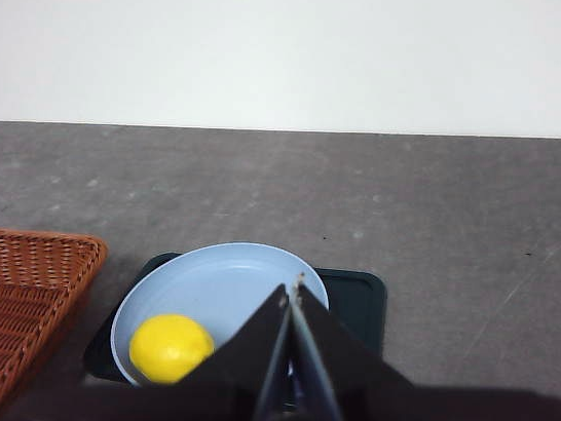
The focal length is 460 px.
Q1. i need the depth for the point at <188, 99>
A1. around 825 millimetres

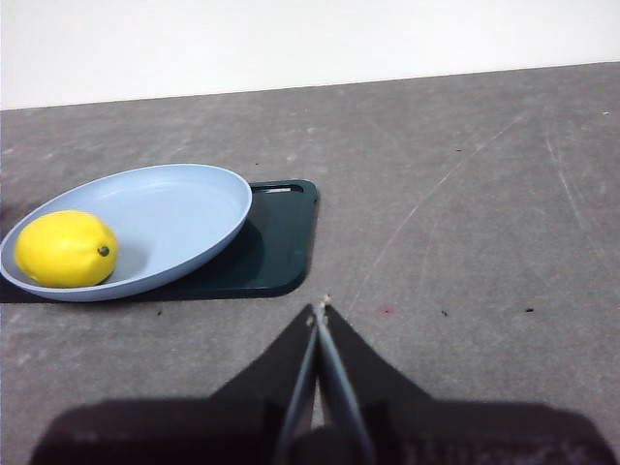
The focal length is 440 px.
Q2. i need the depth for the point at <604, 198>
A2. around 378 millimetres

